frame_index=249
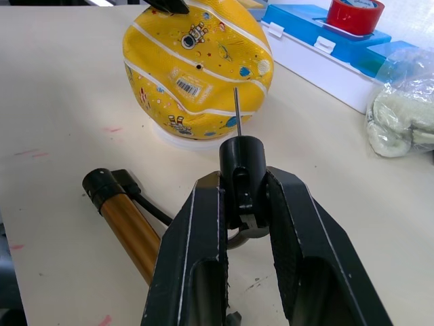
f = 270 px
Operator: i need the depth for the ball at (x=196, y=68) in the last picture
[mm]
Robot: Approximately 308 mm.
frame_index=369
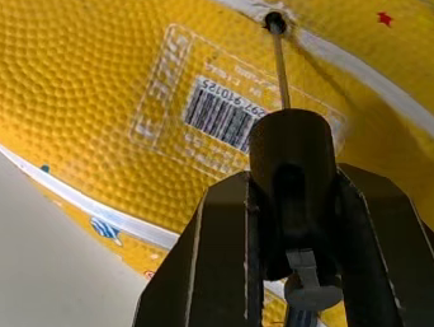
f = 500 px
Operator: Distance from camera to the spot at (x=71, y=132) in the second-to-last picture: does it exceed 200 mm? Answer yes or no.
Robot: Yes.
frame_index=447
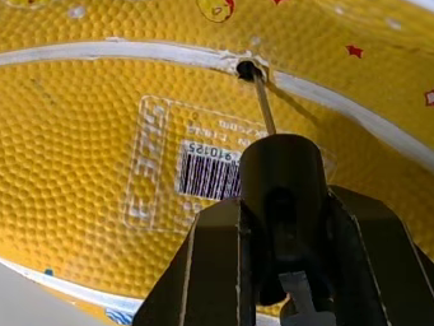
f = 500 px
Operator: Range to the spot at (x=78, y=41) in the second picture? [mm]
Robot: I'd estimate 122 mm.
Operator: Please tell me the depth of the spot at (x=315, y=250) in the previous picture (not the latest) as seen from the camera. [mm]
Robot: It's 87 mm away.
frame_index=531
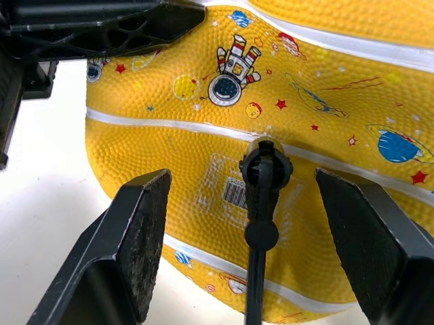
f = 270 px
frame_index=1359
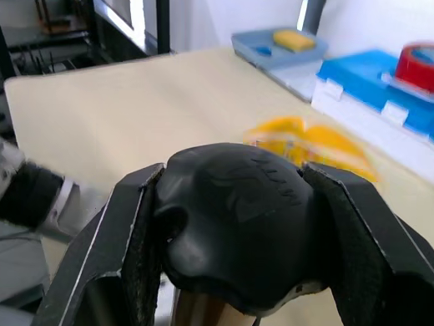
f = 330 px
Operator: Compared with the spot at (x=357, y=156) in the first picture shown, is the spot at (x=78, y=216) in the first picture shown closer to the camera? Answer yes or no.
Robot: Yes.
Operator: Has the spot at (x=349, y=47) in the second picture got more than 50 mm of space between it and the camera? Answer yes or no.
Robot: Yes.
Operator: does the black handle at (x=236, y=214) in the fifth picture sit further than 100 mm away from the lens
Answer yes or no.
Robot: No.
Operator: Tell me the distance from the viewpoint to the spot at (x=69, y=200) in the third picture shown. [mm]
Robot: Maybe 121 mm.
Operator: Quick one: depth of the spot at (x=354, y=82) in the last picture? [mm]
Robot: I'd say 560 mm.
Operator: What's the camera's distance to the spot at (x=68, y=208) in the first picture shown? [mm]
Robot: About 245 mm from the camera.
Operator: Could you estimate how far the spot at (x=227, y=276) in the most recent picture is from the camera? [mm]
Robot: Its depth is about 64 mm.
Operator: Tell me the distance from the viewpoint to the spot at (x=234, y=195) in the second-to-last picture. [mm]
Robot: Approximately 132 mm.
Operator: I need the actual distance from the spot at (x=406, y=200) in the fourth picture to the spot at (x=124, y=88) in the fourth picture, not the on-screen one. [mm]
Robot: I'd say 128 mm.
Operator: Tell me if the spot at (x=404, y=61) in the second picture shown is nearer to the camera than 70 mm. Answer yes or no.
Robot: No.
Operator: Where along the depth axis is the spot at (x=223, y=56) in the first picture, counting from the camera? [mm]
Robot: Somewhere near 300 mm.
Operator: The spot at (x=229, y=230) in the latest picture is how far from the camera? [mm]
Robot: It's 68 mm away.
